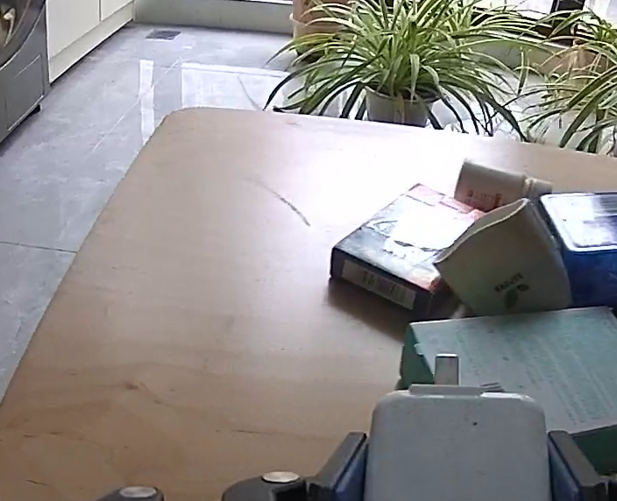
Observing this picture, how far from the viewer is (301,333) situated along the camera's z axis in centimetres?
30.4

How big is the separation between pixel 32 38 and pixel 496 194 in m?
1.170

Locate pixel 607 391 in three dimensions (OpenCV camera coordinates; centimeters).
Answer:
(11.7, 5.6, 23.5)

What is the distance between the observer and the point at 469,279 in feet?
0.940

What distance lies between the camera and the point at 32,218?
103.7 centimetres

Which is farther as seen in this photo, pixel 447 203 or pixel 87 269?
pixel 447 203

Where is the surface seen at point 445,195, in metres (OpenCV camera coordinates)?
(0.088, -0.036, 0.416)

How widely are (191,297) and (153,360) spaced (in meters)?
0.046

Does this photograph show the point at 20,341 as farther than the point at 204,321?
Yes

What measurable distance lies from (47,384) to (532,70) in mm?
1451

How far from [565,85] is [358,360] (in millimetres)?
1178

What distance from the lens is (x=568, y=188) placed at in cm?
43.9

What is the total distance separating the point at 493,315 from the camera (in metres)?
0.272

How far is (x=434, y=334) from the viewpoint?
262mm

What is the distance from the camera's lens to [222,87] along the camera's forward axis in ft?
5.006

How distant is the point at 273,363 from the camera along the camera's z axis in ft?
0.937

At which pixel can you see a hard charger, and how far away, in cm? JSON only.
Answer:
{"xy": [457, 473], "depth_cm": 12.2}

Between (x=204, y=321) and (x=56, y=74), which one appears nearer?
(x=204, y=321)
